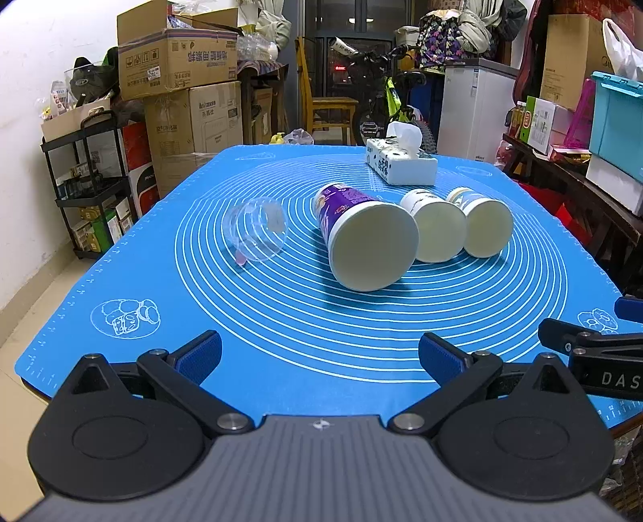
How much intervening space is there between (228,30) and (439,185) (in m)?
1.15

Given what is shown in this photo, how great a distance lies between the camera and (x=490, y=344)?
20.9 centimetres

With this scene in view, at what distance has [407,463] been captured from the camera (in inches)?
1.80

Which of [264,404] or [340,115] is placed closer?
[264,404]

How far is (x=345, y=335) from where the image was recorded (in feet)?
0.72

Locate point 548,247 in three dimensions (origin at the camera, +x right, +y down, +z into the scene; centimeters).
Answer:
(31.7, -2.2, 33.4)

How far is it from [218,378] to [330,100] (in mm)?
2131

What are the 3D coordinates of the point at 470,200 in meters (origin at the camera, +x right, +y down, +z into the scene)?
(0.164, -0.069, 0.299)

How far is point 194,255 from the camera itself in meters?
0.30

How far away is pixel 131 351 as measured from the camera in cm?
19.4

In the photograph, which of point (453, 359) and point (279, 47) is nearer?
point (453, 359)

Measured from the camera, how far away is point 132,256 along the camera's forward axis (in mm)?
298

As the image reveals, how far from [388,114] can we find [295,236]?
136.9 centimetres

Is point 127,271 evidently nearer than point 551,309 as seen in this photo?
No

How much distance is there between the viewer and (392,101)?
1.32m

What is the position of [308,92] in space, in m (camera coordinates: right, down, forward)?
(-0.095, -1.163, 1.815)

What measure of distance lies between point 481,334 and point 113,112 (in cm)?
120.9

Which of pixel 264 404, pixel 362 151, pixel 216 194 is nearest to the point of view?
pixel 264 404

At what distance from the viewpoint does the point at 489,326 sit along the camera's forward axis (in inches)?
8.84

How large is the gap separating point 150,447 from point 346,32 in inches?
131.43

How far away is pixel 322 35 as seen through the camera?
7.864 feet

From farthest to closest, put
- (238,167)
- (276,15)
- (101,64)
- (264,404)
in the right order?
(276,15), (101,64), (238,167), (264,404)

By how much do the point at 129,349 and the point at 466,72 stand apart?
181.0 cm
